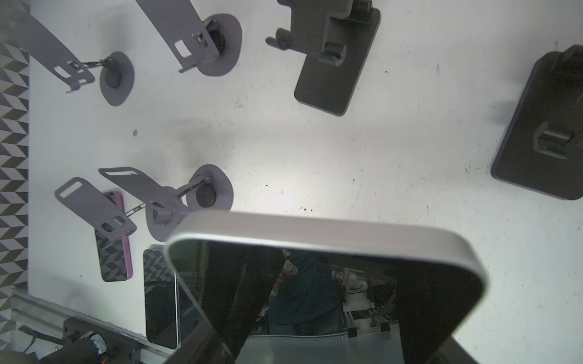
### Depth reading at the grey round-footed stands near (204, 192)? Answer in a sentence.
The range from the camera to the grey round-footed stands near (204, 192) is 0.295 metres.

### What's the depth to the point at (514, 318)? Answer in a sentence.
The distance from the camera to the point at (514, 318) is 0.200 metres.

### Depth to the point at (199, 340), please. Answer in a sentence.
In this image, the depth of the point at (199, 340) is roughly 0.060 metres.

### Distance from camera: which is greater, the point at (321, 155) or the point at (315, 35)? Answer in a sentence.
When the point at (321, 155) and the point at (315, 35) are compared by camera distance, the farther is the point at (321, 155).

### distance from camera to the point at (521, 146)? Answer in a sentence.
The camera sees the point at (521, 146) at a depth of 0.198 metres.

